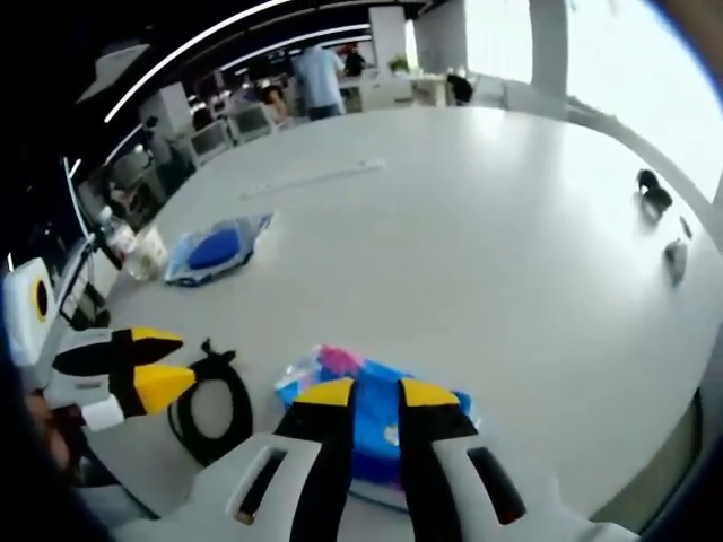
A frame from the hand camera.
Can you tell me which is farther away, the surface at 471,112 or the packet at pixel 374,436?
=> the surface at 471,112
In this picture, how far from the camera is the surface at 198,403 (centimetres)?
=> 17.3 cm
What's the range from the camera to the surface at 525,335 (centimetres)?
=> 18.3 cm
